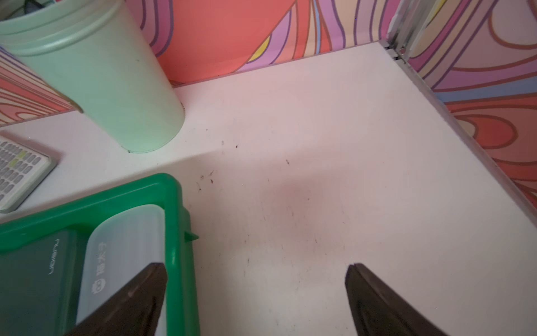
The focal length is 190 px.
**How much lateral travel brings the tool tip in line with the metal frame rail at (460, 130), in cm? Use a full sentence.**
Relative to the jaws, the side-to-side position of the metal frame rail at (460, 130) is 26.1 centimetres right.

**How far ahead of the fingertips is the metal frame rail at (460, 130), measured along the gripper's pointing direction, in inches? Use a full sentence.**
The forward offset of the metal frame rail at (460, 130) from the gripper's fingertips along the gripper's axis is 7.2 inches.

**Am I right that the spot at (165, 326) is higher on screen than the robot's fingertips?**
No.

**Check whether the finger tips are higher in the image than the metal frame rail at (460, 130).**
No.

